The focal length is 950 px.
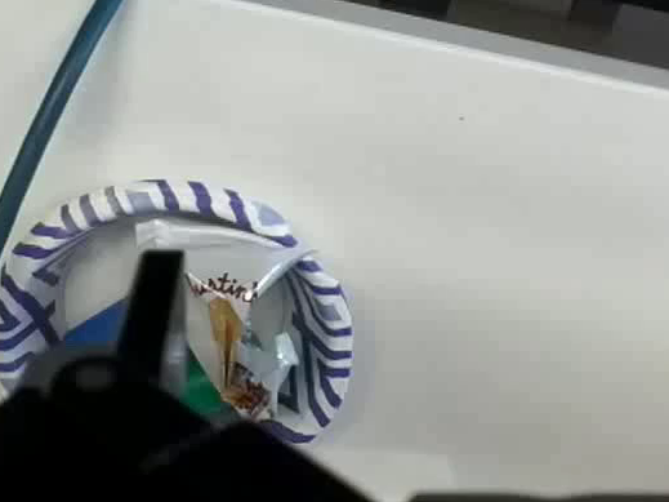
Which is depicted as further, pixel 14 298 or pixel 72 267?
pixel 72 267

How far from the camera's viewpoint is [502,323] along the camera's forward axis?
434 mm

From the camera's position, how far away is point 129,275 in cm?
40.4

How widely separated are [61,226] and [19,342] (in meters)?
0.060

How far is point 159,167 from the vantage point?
383 millimetres

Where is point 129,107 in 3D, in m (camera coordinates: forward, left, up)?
(0.370, 0.082, 0.057)

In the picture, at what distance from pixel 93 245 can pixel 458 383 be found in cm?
17.8

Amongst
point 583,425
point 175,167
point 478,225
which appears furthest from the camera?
point 583,425

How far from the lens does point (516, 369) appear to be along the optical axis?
446 mm

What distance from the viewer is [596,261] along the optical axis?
1.387ft

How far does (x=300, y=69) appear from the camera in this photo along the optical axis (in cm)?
36.9

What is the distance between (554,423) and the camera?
463mm

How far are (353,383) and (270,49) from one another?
0.163m

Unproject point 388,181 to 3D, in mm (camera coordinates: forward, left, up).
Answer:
(396, -22, 29)

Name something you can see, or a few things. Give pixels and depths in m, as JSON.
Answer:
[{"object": "bowl", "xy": [333, 332], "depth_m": 0.386}, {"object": "white wrapper", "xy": [228, 287], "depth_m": 0.353}]

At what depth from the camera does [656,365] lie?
0.451 meters

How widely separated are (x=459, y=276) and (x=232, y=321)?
0.113 metres

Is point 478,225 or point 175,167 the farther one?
point 478,225
